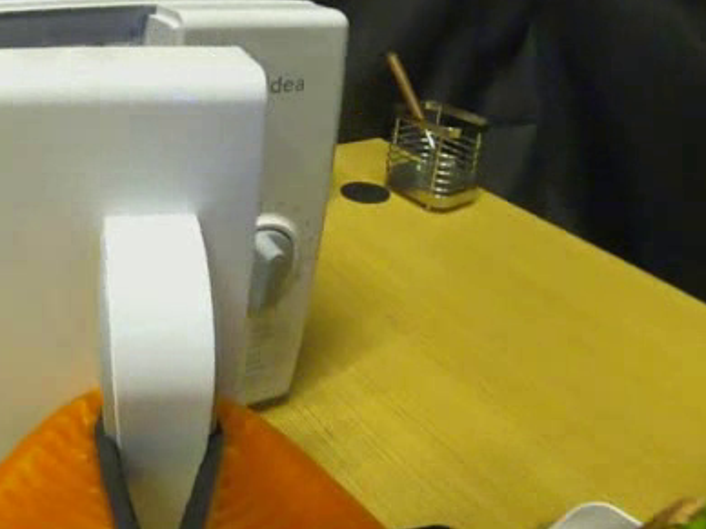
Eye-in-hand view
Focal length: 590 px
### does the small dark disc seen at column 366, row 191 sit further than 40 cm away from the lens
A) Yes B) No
A)

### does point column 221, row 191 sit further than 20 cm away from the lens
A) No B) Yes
A)

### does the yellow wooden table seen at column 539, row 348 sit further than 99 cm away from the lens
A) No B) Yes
A)

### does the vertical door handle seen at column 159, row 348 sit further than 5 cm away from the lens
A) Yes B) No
A)

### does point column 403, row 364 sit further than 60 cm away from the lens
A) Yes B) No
B)

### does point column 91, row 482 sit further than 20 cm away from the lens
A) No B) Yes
A)

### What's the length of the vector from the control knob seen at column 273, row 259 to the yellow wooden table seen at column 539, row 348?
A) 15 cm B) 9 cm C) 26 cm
C)

